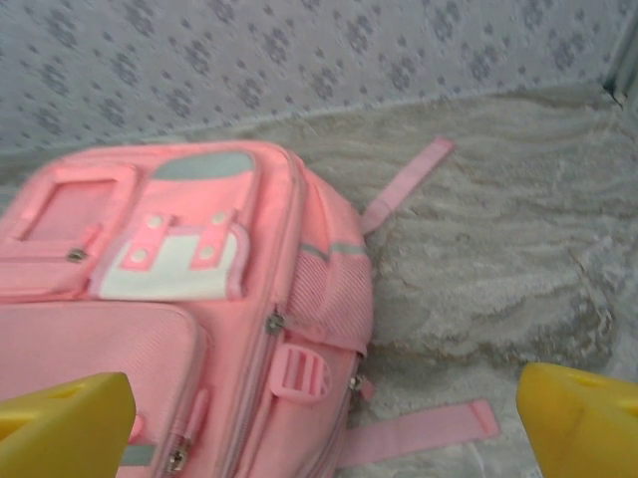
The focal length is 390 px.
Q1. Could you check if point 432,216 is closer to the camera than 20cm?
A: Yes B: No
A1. B: No

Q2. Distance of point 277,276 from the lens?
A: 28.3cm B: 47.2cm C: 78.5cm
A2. A: 28.3cm

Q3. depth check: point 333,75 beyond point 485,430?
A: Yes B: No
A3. A: Yes

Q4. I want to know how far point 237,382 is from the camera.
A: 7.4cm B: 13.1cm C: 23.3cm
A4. C: 23.3cm

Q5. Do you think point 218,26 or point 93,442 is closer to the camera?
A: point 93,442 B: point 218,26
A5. A: point 93,442

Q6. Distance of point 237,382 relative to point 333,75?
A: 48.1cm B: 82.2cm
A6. A: 48.1cm

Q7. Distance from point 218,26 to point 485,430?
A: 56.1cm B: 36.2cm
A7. A: 56.1cm

